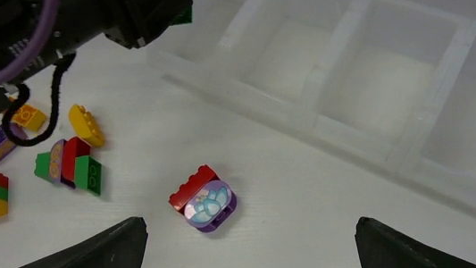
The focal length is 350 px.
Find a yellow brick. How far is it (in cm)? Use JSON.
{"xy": [84, 123], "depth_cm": 47.2}
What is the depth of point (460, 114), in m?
0.424
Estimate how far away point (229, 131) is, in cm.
46.6
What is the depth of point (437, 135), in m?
0.419
